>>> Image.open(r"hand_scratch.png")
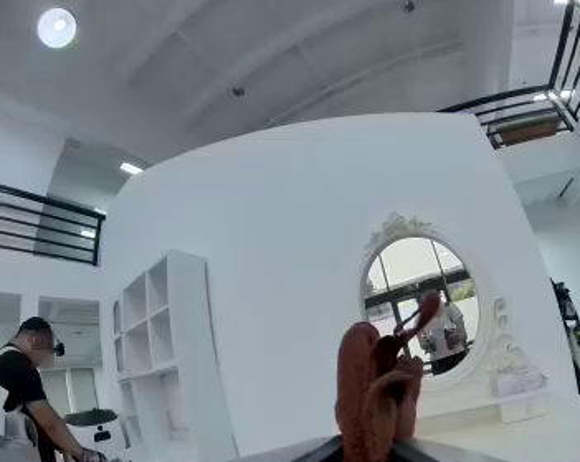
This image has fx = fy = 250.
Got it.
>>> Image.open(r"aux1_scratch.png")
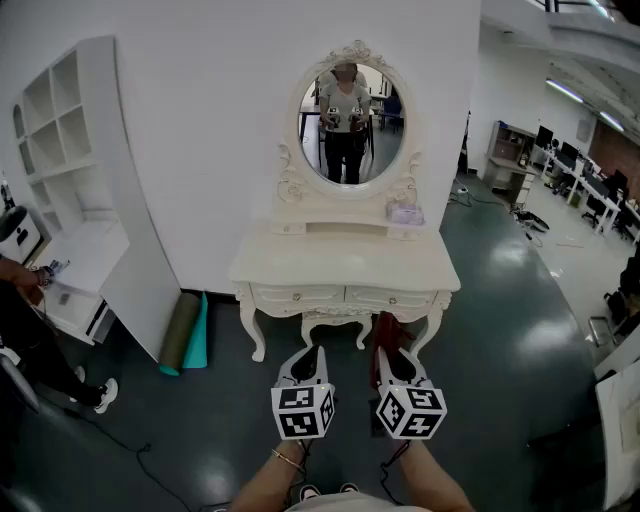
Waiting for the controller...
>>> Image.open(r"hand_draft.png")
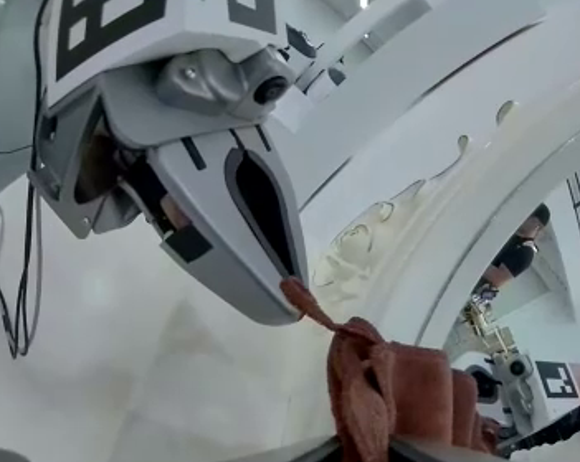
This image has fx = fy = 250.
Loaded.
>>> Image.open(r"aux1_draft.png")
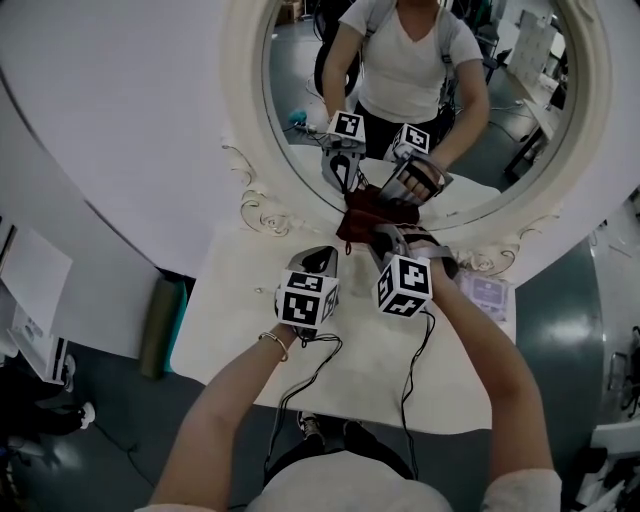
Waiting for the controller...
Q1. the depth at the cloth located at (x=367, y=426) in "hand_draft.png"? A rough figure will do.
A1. About 7 centimetres

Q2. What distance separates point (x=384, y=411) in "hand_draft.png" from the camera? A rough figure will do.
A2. About 8 centimetres

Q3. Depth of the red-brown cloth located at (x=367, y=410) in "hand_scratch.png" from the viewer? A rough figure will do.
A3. About 7 centimetres

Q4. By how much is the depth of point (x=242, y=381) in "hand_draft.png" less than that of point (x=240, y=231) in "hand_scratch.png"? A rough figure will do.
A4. 133 centimetres

